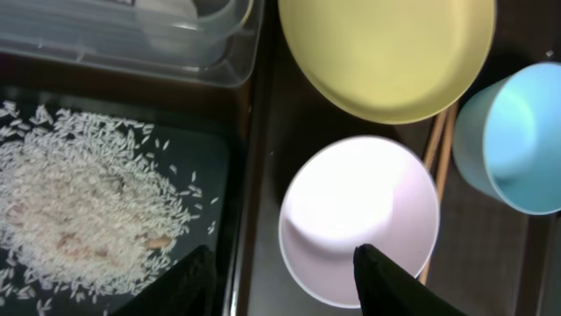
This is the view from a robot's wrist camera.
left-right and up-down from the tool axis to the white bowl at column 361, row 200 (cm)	right by 6.7, down by 6.6
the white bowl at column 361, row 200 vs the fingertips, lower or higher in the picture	higher
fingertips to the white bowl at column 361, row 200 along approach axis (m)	0.130
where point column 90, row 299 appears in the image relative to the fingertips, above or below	below
